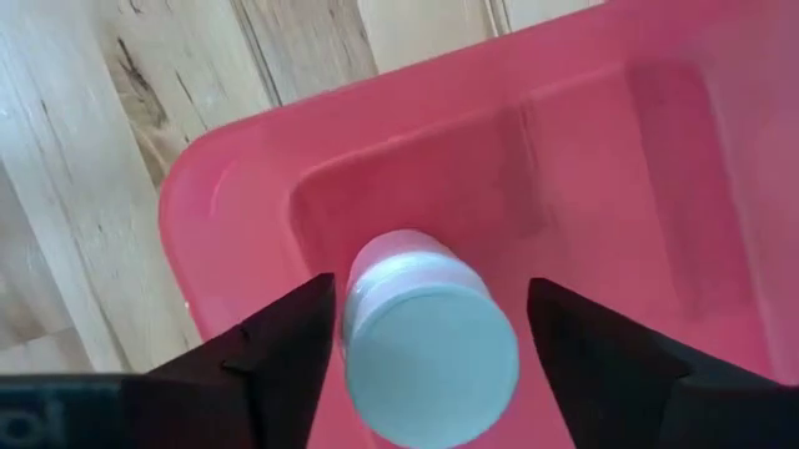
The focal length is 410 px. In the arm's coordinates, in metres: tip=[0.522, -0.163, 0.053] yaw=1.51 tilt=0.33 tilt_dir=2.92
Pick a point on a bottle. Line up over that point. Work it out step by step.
Bottle: at (430, 343)
Going straight down, the gripper lands at: (439, 298)
Offset right in the image ≈ -0.006 m
Offset up in the image ≈ -0.002 m
Image right, in the arm's axes = (cos(yaw), sin(yaw)) = (cos(1.51), sin(1.51)) = (0.061, 0.998)
Image up, in the arm's axes = (-sin(yaw), cos(yaw)) = (-0.998, 0.061)
Move = offset right × image right + offset up × image up = -0.006 × (0.061, 0.998) + (-0.002) × (-0.998, 0.061) = (0.002, -0.006) m
Goal = tip + move = (0.522, -0.163) + (0.002, -0.006) = (0.524, -0.169) m
Distance to move = √(0.002² + (-0.006)²) = 0.006 m
Already lined up (within 0.02 m)? 0.006 < 0.02, so yes
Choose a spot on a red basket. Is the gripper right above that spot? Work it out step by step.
Red basket: at (599, 149)
Going straight down, the gripper lands at: (439, 298)
Offset right in the image ≈ 0.068 m
Offset up in the image ≈ 0.048 m
Image right, in the arm's axes = (cos(yaw), sin(yaw)) = (cos(1.51), sin(1.51)) = (0.061, 0.998)
Image up, in the arm's axes = (-sin(yaw), cos(yaw)) = (-0.998, 0.061)
Move = offset right × image right + offset up × image up = 0.068 × (0.061, 0.998) + 0.048 × (-0.998, 0.061) = (-0.044, 0.071) m
Goal = tip + move = (0.522, -0.163) + (-0.044, 0.071) = (0.478, -0.092) m
Distance to move = √((-0.044)² + 0.071²) = 0.084 m
Lined up (within 0.02 m)? 0.084 ≥ 0.02, so no
